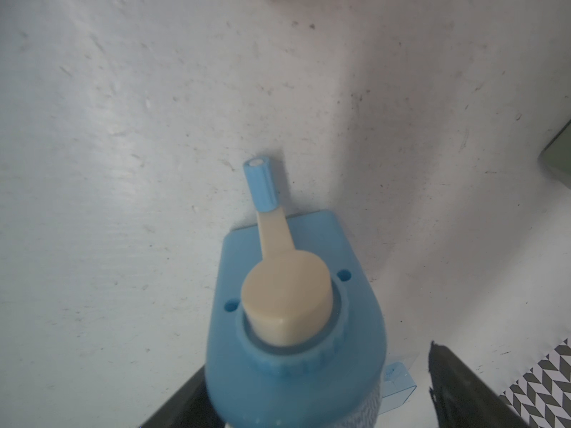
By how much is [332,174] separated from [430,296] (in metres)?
0.166

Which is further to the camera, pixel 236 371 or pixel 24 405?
pixel 24 405

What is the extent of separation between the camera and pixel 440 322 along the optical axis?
241mm

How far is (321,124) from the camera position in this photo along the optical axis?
110 mm

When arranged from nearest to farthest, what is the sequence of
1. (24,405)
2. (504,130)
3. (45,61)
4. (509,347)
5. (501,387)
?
(45,61)
(504,130)
(24,405)
(509,347)
(501,387)

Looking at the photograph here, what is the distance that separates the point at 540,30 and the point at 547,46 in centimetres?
1.0

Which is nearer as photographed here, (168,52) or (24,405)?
(168,52)

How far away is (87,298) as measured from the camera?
0.456ft

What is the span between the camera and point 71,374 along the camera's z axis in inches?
6.70

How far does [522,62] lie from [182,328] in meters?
0.243

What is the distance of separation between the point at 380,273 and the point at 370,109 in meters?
0.115

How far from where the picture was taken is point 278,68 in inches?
3.77

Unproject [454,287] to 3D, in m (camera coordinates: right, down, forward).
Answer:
(0.158, 0.064, 0.209)

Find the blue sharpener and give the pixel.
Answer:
(326,240)

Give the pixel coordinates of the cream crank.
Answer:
(287, 296)

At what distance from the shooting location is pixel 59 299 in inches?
5.34

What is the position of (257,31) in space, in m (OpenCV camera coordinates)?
(-0.009, -0.061, 0.089)

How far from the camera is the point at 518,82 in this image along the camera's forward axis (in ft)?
0.377

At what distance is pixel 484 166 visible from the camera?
138 millimetres
